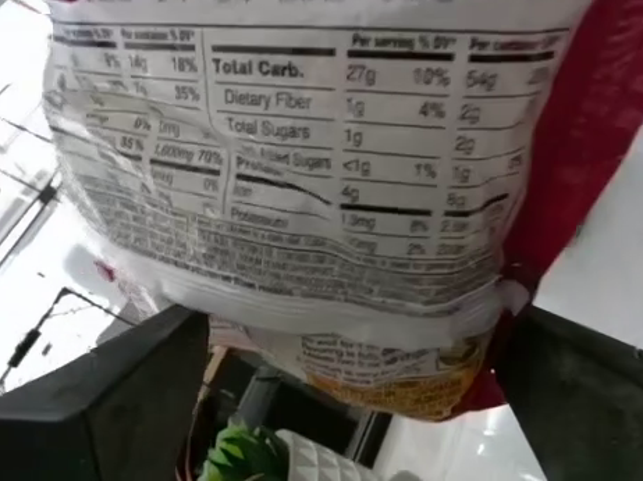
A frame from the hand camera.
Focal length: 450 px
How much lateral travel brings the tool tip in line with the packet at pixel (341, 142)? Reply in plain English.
0.6 centimetres to the left.
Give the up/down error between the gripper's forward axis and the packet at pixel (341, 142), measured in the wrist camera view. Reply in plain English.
Target offset 4.5 centimetres up.
